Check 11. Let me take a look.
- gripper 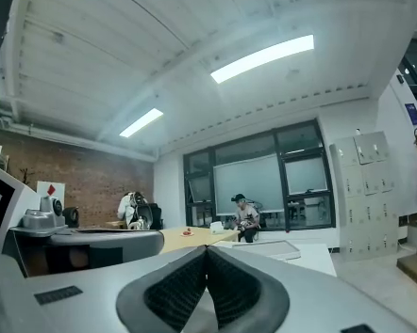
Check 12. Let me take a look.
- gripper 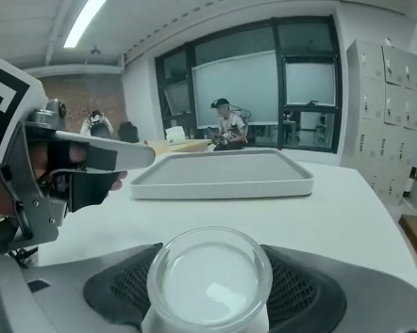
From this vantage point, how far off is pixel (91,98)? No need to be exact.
Approximately 2.6m.
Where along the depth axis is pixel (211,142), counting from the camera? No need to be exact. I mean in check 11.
Approximately 3.6m.
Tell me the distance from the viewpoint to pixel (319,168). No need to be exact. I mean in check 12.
Approximately 0.4m.
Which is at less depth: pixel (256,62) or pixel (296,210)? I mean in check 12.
Pixel (296,210).
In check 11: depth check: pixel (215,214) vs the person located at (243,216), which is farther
Pixel (215,214).
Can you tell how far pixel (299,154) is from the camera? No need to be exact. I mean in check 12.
Approximately 2.0m.
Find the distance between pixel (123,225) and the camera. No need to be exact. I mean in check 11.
Approximately 2.4m.
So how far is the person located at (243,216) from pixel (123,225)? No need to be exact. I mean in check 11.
Approximately 2.3m.
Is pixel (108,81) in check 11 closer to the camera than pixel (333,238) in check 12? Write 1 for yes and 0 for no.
0
